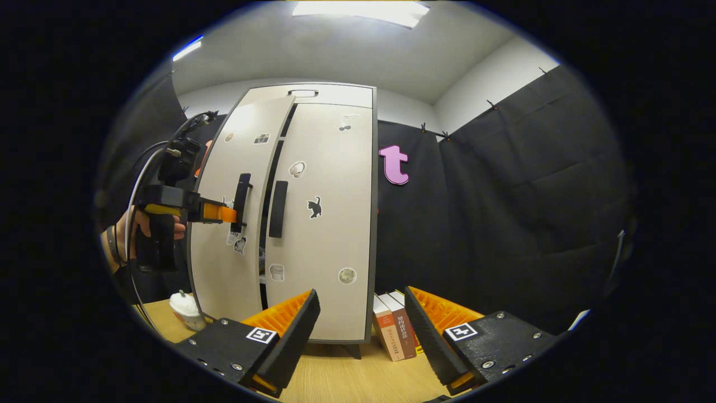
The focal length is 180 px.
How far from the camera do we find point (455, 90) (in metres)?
1.407

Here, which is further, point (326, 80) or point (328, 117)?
point (326, 80)

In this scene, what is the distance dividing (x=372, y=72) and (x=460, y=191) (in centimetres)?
176.9

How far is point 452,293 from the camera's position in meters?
0.793

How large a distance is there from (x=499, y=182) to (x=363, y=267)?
78.1 centimetres

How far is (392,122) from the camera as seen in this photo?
1.091 m

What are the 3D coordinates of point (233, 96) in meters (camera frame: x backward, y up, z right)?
(-1.260, 1.411, -1.422)

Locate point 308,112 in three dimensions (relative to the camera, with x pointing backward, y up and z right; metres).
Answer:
(-0.471, 0.329, -0.156)

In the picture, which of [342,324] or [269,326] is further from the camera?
[342,324]

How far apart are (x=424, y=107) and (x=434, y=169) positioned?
145.5cm

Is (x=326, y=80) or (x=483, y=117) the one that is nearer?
(x=483, y=117)

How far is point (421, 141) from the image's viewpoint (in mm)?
1085

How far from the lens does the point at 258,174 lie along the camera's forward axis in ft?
1.221

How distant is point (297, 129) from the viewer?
1.468 ft

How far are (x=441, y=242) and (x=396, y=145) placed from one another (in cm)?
69.8

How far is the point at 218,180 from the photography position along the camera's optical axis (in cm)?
35.5

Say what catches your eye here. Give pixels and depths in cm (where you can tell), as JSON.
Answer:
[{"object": "shoe cabinet", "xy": [335, 98], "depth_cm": 50.7}, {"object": "desk", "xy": [347, 375]}]

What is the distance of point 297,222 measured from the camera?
1.289 ft
